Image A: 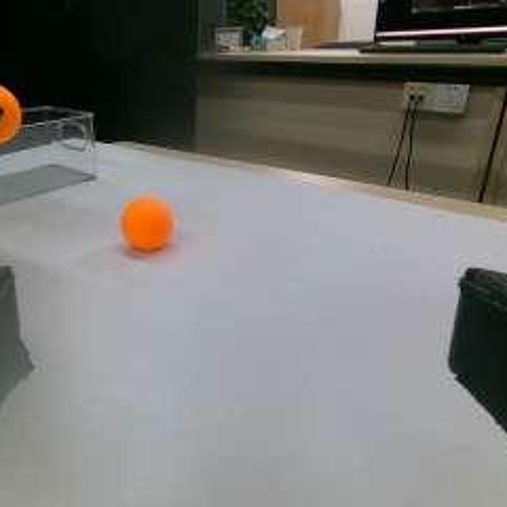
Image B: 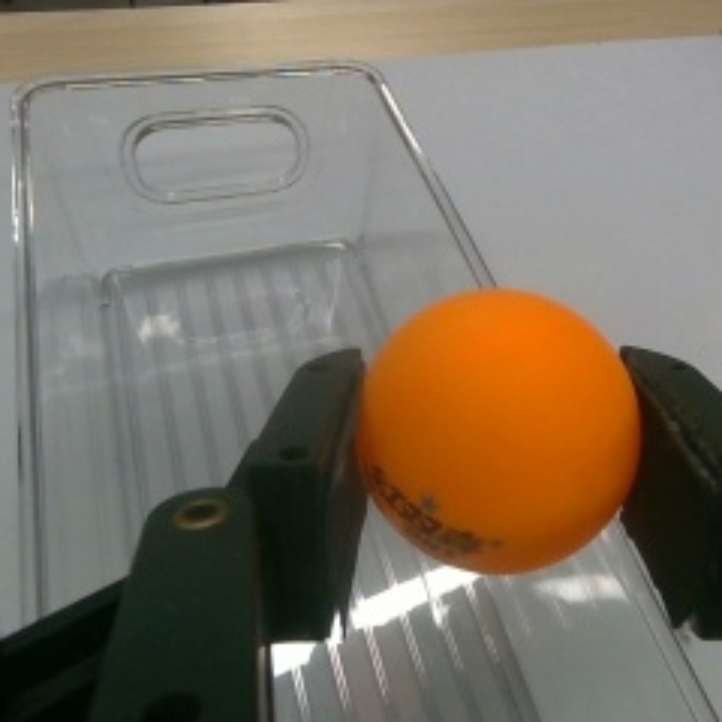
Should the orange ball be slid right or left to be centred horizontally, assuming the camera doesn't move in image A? right
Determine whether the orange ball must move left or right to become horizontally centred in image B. left
